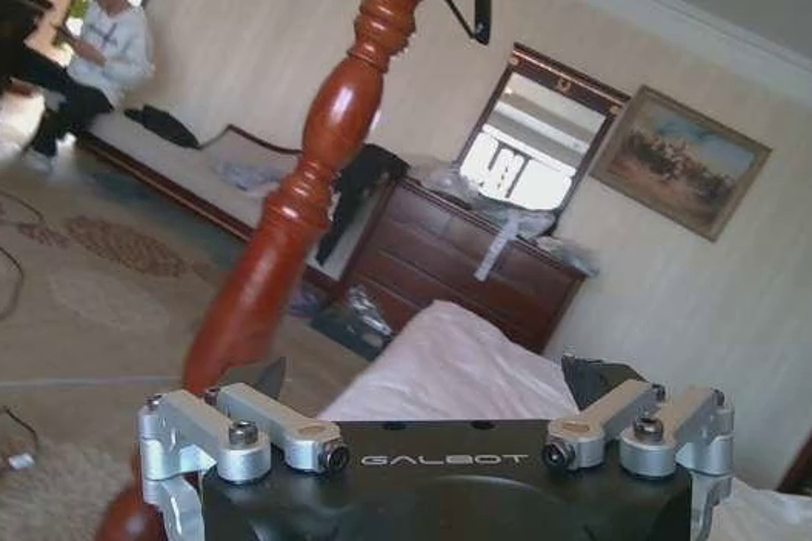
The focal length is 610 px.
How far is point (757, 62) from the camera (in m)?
3.44
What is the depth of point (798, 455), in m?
3.40
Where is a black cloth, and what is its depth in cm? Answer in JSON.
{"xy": [376, 166], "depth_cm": 302.5}
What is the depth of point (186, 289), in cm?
270.0
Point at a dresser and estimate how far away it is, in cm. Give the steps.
Position in the image: (426, 245)
Opposite edges: (369, 237), (550, 334)
Size in pixels = √((550 − 369)² + (334 − 237)²) = 205 px
Physical size ≈ 110.3 cm
Depth = focal length × physical size ÷ size in pixels = 610 × 110.3 ÷ 205 = 328.2 cm
